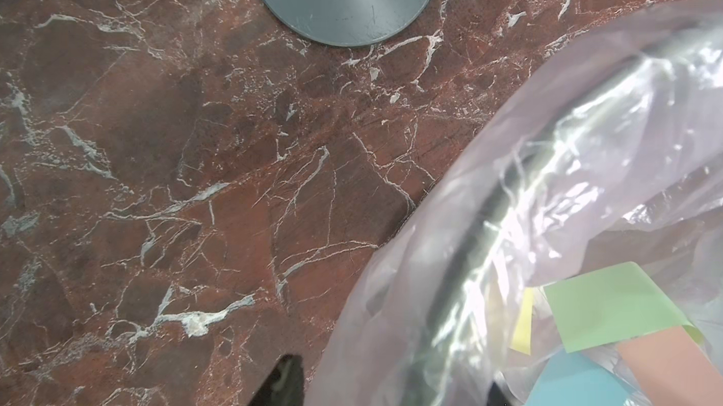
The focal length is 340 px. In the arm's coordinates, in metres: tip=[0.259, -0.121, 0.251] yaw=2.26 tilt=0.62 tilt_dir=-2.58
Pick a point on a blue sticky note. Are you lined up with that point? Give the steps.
Blue sticky note: pixel (576, 399)
Spot straight below the gripper: (377, 366)
Offset right in the picture ≈ 0.152 m
Offset up in the picture ≈ -0.073 m
Picture right, in the arm's axes = (cos(yaw), sin(yaw)) = (cos(2.26), sin(2.26)) = (-0.636, 0.772)
Picture up, in the arm's axes = (-sin(yaw), cos(yaw)) = (-0.772, -0.636)
Move = offset right × picture right + offset up × picture up = 0.152 × (-0.636, 0.772) + (-0.073) × (-0.772, -0.636) = (-0.040, 0.164) m
Goal = tip + move = (0.259, -0.121) + (-0.040, 0.164) = (0.219, 0.043) m
Distance to move = √((-0.040)² + 0.164²) = 0.169 m
Lined up (within 0.02 m)? 0.169 ≥ 0.02, so no
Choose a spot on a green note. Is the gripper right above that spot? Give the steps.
Green note: pixel (610, 305)
Spot straight below the gripper: (377, 366)
Offset right in the picture ≈ 0.148 m
Offset up in the picture ≈ -0.006 m (measured parallel to the ground, though from here the point appears above the landing spot)
Picture right, in the arm's axes = (cos(yaw), sin(yaw)) = (cos(2.26), sin(2.26)) = (-0.636, 0.772)
Picture up, in the arm's axes = (-sin(yaw), cos(yaw)) = (-0.772, -0.636)
Move = offset right × picture right + offset up × picture up = 0.148 × (-0.636, 0.772) + (-0.006) × (-0.772, -0.636) = (-0.089, 0.118) m
Goal = tip + move = (0.259, -0.121) + (-0.089, 0.118) = (0.170, -0.003) m
Distance to move = √((-0.089)² + 0.118²) = 0.148 m
Lined up (within 0.02 m)? 0.148 ≥ 0.02, so no
